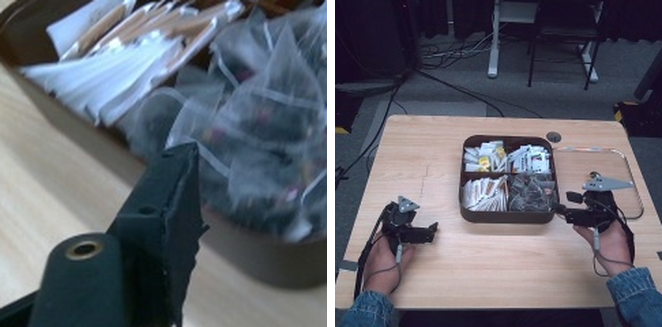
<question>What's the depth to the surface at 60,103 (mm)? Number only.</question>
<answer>221</answer>
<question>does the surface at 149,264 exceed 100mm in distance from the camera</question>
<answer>No.</answer>
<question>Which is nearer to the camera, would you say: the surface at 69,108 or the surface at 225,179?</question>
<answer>surface at 225,179</answer>
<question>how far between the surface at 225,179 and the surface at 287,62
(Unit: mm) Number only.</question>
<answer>63</answer>
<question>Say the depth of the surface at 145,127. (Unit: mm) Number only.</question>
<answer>199</answer>
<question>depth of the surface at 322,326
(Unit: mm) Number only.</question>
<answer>178</answer>
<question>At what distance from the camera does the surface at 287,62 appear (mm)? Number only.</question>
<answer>181</answer>
